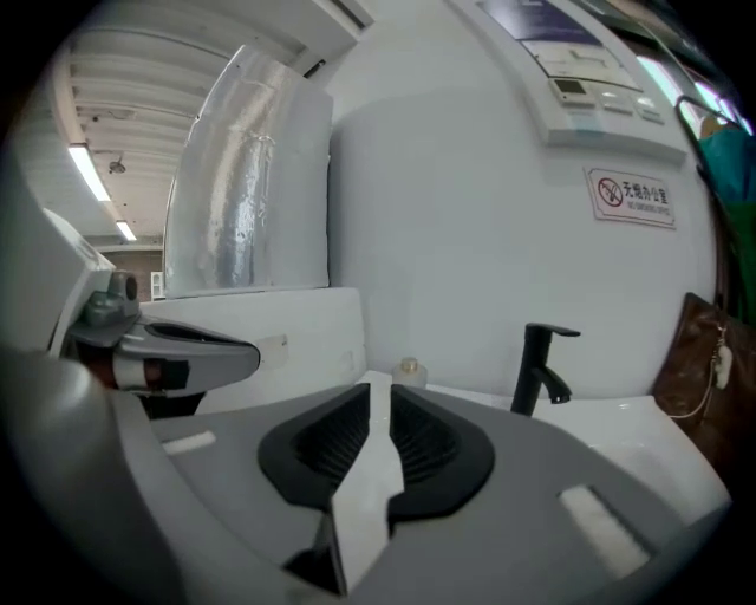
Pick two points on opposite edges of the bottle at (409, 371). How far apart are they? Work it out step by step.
True span: about 6.2 cm
Opposite edges: (394, 368), (426, 375)
Span in the image = sqrt((426 - 394)^2 + (375 - 368)^2) = 33 px
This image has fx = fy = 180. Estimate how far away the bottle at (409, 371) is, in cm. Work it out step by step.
Depth = focal length * true span / span in the image = 180 * 6.2 / 33 = 33.8 cm
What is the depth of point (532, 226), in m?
0.267
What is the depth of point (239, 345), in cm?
11.6
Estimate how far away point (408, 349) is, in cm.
41.7
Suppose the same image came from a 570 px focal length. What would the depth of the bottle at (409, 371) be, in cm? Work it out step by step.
Depth = focal length * true span / span in the image = 570 * 6.2 / 33 = 107.1 cm
